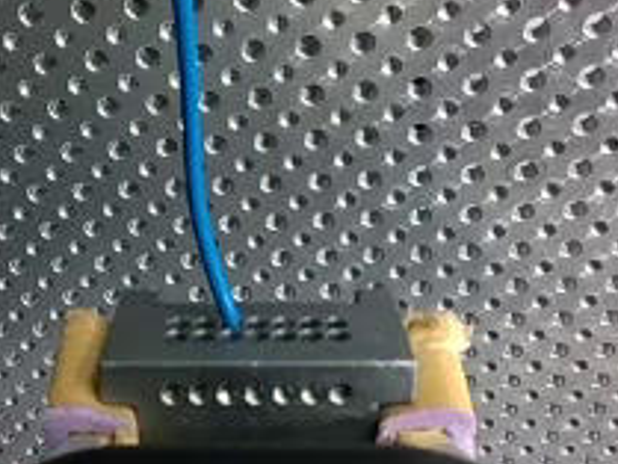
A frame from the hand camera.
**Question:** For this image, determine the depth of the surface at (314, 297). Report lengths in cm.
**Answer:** Depth: 39.7 cm.

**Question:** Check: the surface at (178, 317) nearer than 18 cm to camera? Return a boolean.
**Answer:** True

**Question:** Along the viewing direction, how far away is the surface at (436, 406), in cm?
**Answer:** Somewhere near 10.9 cm.

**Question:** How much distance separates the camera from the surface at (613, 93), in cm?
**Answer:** Maybe 32.9 cm.

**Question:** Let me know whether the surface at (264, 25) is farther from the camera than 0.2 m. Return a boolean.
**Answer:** True

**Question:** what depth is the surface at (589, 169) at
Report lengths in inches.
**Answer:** The surface at (589, 169) sits about 13.7 in away.

